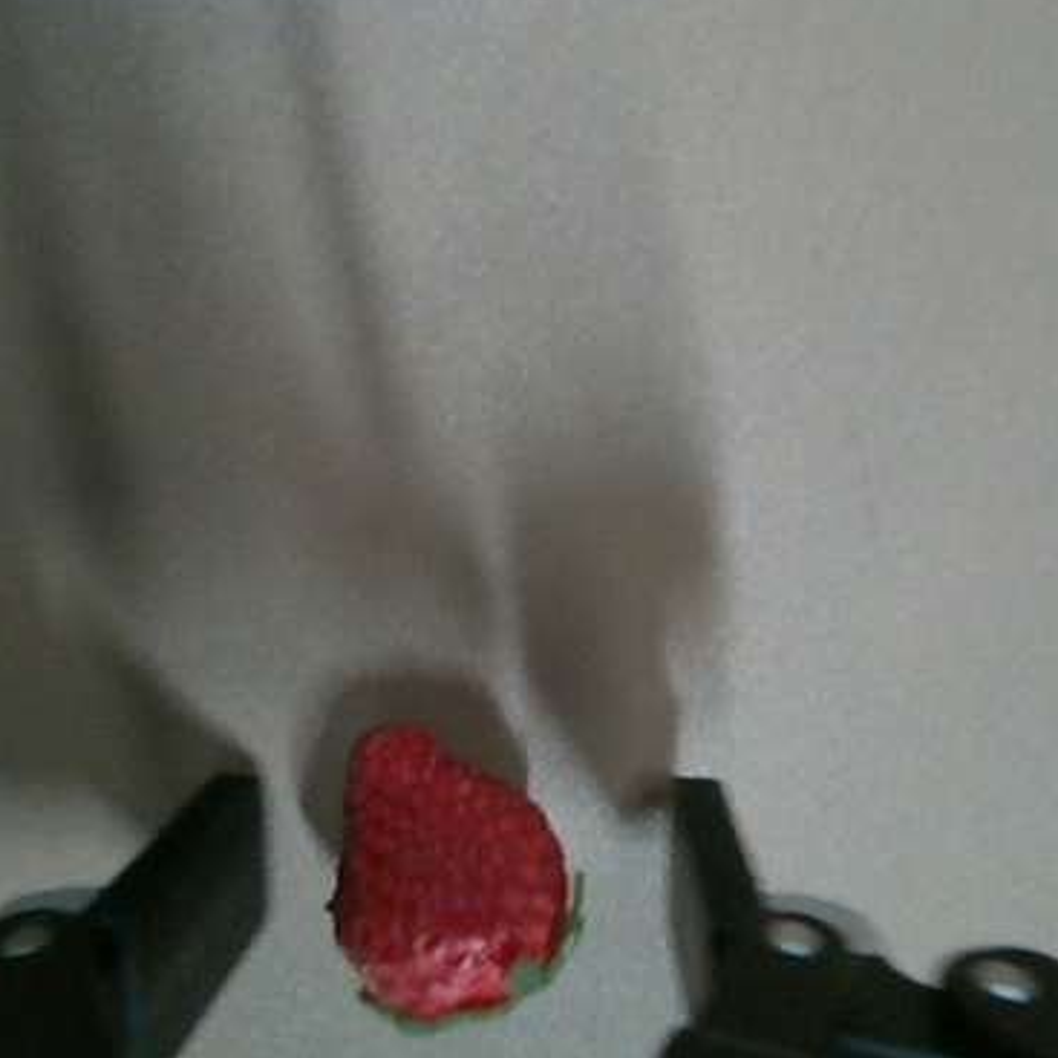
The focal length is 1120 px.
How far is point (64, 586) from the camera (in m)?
0.135
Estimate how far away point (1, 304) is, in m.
0.125
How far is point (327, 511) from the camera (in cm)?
13.9
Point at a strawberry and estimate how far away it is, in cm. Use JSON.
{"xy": [454, 863], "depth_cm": 13.2}
